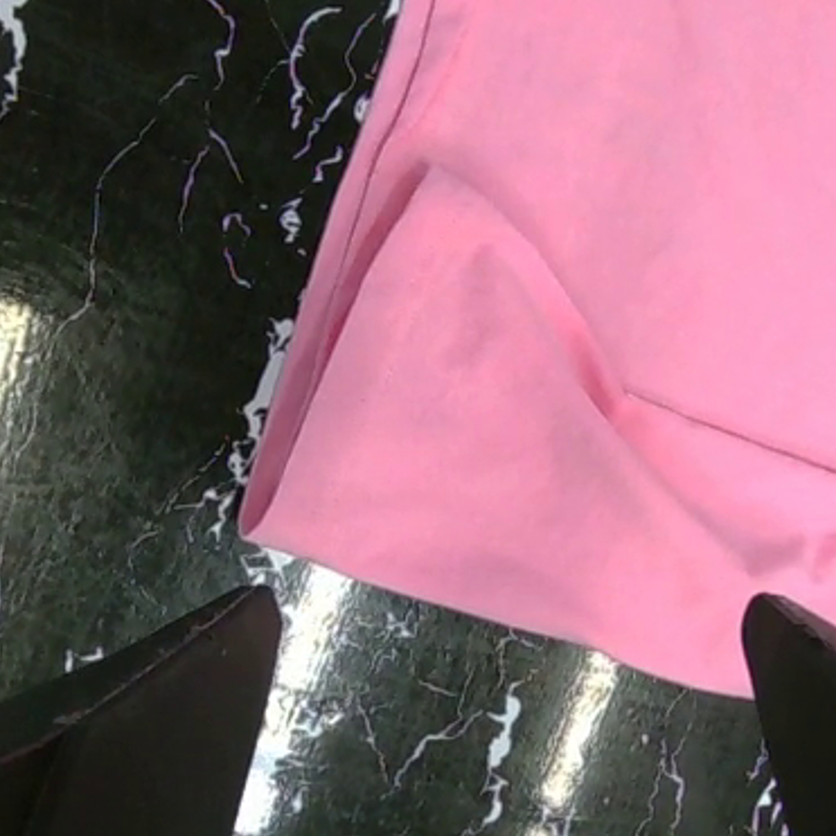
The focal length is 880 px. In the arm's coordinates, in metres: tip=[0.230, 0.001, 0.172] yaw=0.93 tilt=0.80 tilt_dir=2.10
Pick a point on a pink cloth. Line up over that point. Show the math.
Pink cloth: pixel (805, 273)
Going straight down, the gripper lands at: (339, 490)
Gap right in the picture ≈ 0.190 m
Gap up in the picture ≈ 0.079 m
Picture right, in the arm's axes = (cos(yaw), sin(yaw)) = (cos(0.93), sin(0.93)) = (0.598, 0.802)
Picture up, in the arm's axes = (-sin(yaw), cos(yaw)) = (-0.802, 0.598)
Move = gap right × picture right + gap up × picture up = 0.190 × (0.598, 0.802) + 0.079 × (-0.802, 0.598) = (0.050, 0.200) m
Goal = tip + move = (0.230, 0.001) + (0.050, 0.200) = (0.280, 0.201) m
Distance to move = √(0.050² + 0.200²) = 0.206 m
Lined up before the move (within 0.02 m)? 0.206 ≥ 0.02, so no
